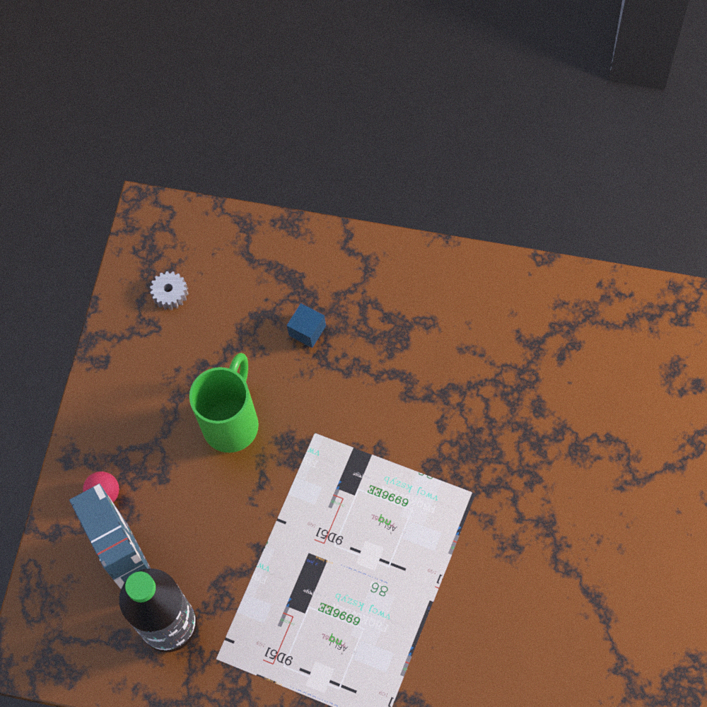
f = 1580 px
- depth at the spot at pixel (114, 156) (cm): 308
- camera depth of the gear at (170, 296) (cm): 198
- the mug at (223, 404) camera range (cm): 194
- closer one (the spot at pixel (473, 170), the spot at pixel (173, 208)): spot at pixel (173, 208)
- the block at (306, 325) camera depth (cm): 194
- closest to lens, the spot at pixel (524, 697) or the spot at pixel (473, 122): spot at pixel (524, 697)
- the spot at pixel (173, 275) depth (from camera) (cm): 199
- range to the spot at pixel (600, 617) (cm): 183
